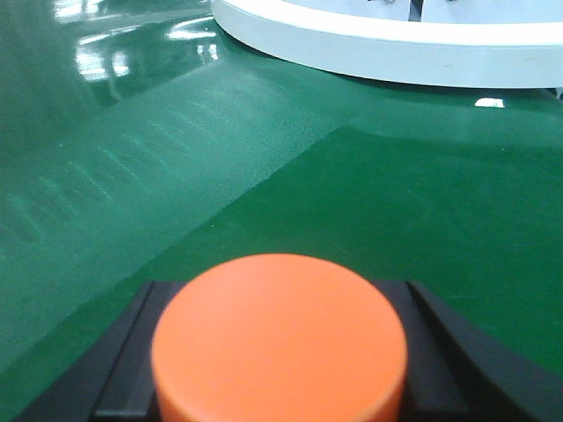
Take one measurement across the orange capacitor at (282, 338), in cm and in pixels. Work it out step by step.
Real size ≈ 4.5 cm
Edges: (154, 338), (405, 338)
Size in the image = 405 − 154 = 251 px
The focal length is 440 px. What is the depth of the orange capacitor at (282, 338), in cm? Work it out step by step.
Distance from the camera = focal length × real size / size in the image = 440 × 4.5 / 251 = 7.9 cm
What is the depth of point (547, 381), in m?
0.072
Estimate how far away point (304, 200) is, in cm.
25.0
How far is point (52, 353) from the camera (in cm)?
18.0
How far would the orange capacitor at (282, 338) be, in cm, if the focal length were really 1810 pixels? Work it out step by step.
Distance from the camera = focal length × real size / size in the image = 1810 × 4.5 / 251 = 32.5 cm
